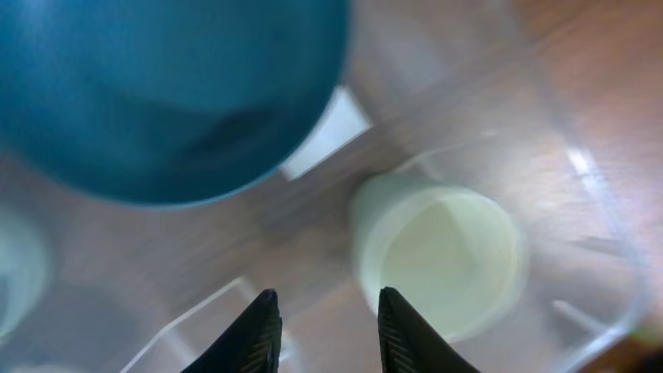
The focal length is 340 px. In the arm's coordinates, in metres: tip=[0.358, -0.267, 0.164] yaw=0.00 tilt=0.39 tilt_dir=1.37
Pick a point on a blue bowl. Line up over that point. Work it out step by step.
Blue bowl: at (157, 112)
Where the gripper would land: (314, 214)
Gap right in the image ≈ -0.107 m
Gap up in the image ≈ 0.074 m
Image right, in the arm's axes = (cos(yaw), sin(yaw)) = (cos(0.00), sin(0.00)) = (1.000, 0.000)
Image up, in the arm's axes = (-sin(yaw), cos(yaw)) = (0.000, 1.000)
Move = gap right × image right + gap up × image up = -0.107 × (1.000, 0.000) + 0.074 × (0.000, 1.000) = (-0.107, 0.074) m
Target = tip + move = (0.358, -0.267) + (-0.107, 0.074) = (0.251, -0.193) m
Length of the move = √((-0.107)² + 0.074²) = 0.130 m
Already lined up (within 0.02 m)? 0.130 ≥ 0.02, so no
